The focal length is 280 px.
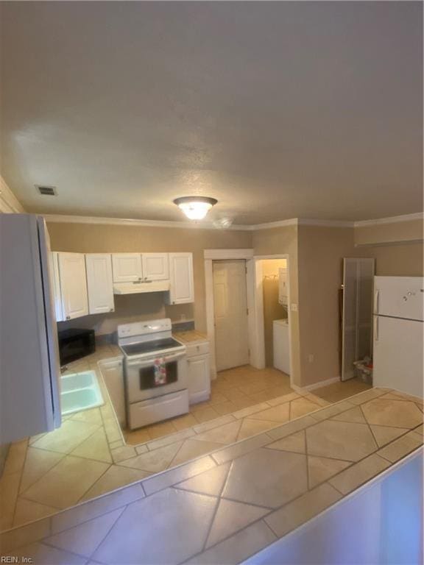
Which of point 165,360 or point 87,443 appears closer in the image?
point 87,443

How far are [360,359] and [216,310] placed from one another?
2455 mm

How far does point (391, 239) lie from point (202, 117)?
3.85 m

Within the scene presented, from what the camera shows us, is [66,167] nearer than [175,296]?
Yes

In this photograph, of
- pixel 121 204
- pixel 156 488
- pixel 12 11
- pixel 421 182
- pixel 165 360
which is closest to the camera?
pixel 12 11

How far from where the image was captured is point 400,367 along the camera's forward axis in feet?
12.0

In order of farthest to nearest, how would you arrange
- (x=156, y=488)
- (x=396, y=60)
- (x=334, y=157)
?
(x=334, y=157) > (x=156, y=488) > (x=396, y=60)

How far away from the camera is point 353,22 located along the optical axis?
69 cm

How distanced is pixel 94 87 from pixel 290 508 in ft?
5.17

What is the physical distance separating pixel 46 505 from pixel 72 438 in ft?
1.84

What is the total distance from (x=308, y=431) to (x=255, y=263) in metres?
3.51

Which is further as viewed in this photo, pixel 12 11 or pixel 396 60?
pixel 396 60

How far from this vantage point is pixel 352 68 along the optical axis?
2.84 feet

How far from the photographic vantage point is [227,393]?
4133 millimetres

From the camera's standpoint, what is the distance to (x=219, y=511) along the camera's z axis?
0.98 metres

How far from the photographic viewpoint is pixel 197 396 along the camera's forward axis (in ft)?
12.5

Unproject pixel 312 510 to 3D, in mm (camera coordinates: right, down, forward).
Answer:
(349, 792, 980)

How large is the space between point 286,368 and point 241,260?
1.98 meters

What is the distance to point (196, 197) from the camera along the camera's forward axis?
8.09ft

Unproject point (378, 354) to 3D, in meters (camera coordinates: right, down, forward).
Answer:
(2.32, 1.00, 3.92)

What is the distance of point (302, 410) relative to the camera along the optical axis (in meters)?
3.05

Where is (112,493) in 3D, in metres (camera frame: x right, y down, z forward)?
(-0.39, 0.83, 1.11)

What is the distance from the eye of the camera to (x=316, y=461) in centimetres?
122
